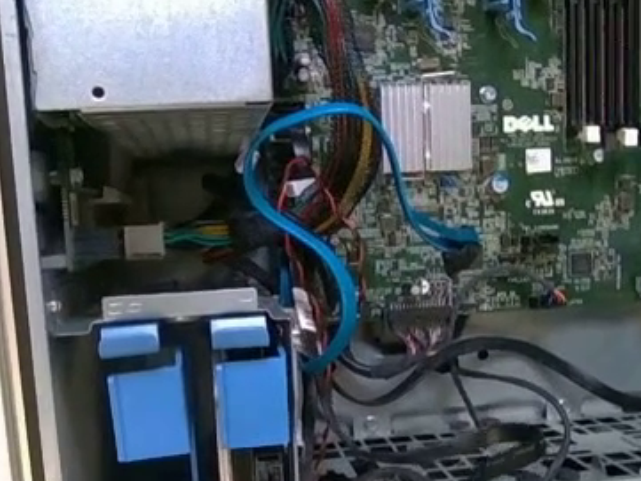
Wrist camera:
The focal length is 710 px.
Operator: Measure pixel (260,9) to pixel (36,425), straight line.
[a] 12.6 centimeters
[b] 19.7 centimeters
Robot: [a]
Operator: Pixel (483,318) or pixel (212,109), which one's closer?
[a] pixel (483,318)
[b] pixel (212,109)
Robot: [b]
Operator: Which one is deeper in the image, pixel (467,222) or pixel (260,9)?
[a] pixel (260,9)
[b] pixel (467,222)
Robot: [b]
Operator: In this picture, how far from the camera is pixel (368,435)?
[a] 24.2 centimeters
[b] 35.6 centimeters
Robot: [b]
Operator: How far from pixel (110,20) is pixel (368,435)?
[a] 42.8 centimeters
[b] 74.6 centimeters
[c] 24.6 centimeters
[d] 130.0 centimeters
Robot: [c]
Operator: How far does pixel (36,425) lie from the point of view of this shot?
[a] 3.9 centimeters
[b] 8.5 centimeters
[c] 18.3 centimeters
Robot: [c]
Operator: What is the direct line distance between pixel (467,222) and pixel (483,318)?
[a] 0.8 centimeters
[b] 2.8 centimeters
[c] 1.6 centimeters
[d] 5.2 centimeters
Robot: [d]
Operator: How much distance separates the camera from pixel (110,20)?
[a] 7.0 centimeters
[b] 11.3 centimeters
[c] 18.5 centimeters
Robot: [c]
